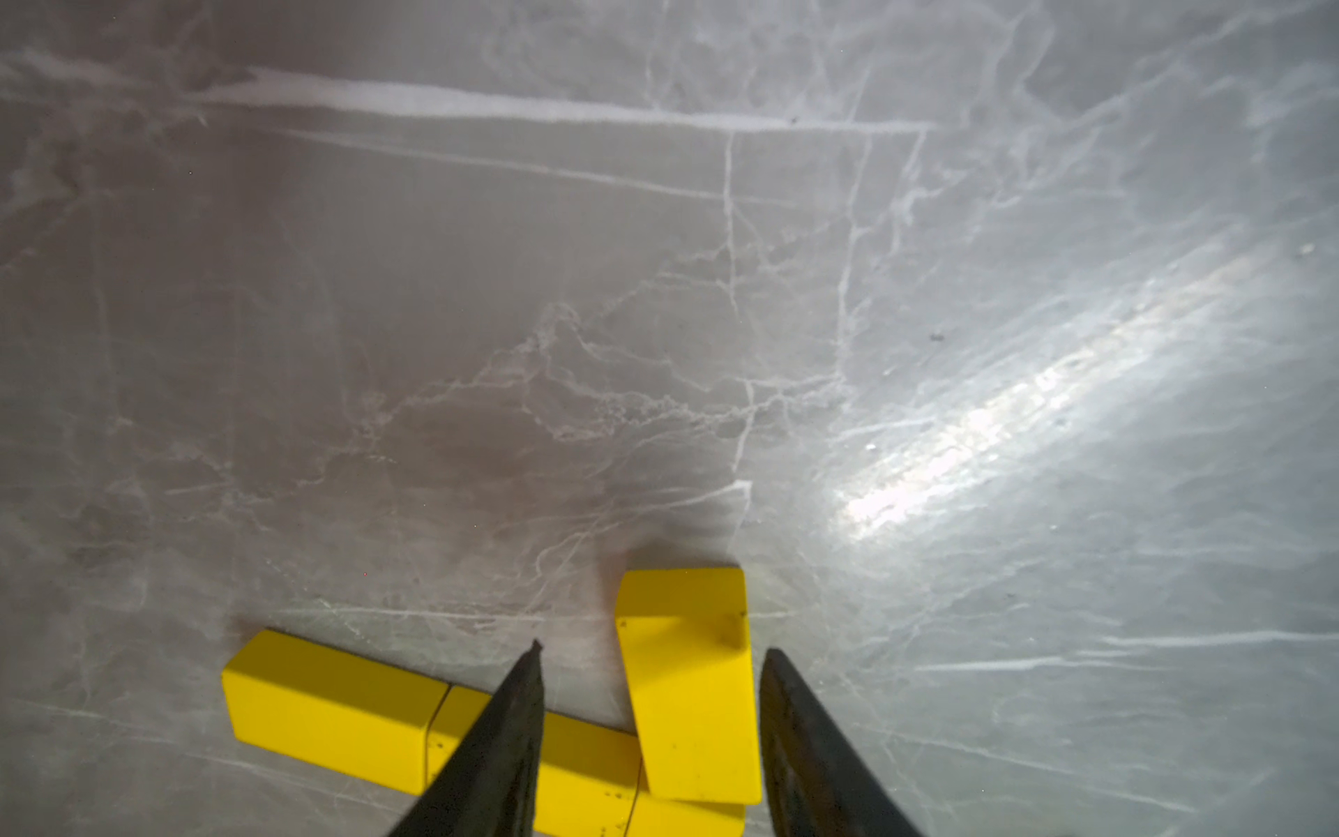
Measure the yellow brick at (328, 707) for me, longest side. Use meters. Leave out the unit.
0.060
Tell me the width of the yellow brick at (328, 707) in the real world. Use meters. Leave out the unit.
0.034
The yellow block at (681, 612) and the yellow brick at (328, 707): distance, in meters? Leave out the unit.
0.106
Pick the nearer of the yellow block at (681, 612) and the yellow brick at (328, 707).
yellow block
